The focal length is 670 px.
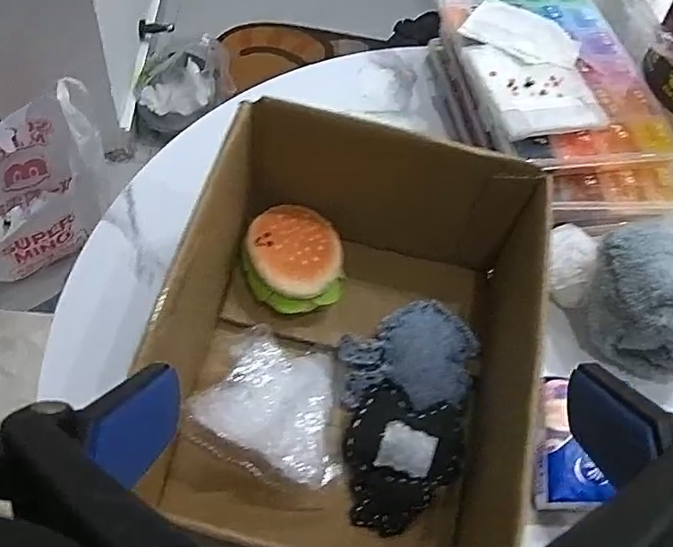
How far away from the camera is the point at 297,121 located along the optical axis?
1.049 feet

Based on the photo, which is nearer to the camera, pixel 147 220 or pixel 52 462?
pixel 52 462

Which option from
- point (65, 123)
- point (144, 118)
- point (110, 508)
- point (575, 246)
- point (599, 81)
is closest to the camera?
point (110, 508)

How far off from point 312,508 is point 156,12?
1379 millimetres

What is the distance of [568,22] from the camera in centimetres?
44.4

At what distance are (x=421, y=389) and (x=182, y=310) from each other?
0.124 metres

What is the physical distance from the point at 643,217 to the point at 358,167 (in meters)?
0.199

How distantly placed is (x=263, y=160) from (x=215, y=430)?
0.143 metres

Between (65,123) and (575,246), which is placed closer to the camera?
(575,246)

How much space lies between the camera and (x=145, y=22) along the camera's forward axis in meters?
1.341

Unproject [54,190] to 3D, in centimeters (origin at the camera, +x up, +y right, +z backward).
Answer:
(12.9, -46.5, -101.8)

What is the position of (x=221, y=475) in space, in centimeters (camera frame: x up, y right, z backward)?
(-10.0, -5.7, -31.4)

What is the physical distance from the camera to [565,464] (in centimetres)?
31.7

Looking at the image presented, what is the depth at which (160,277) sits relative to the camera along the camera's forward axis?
375 mm

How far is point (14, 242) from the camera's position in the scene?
101.0cm

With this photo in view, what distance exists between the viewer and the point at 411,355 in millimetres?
329

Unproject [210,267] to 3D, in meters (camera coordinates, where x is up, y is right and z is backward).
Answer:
(0.003, -0.059, -0.309)

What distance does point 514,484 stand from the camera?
0.246 meters

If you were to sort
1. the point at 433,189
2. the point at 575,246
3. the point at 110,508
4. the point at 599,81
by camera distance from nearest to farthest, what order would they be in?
the point at 110,508 < the point at 433,189 < the point at 575,246 < the point at 599,81

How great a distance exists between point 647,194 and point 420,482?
236mm

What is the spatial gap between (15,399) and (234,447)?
2.829 feet

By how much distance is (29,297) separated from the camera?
1098 mm

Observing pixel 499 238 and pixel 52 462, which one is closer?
pixel 52 462
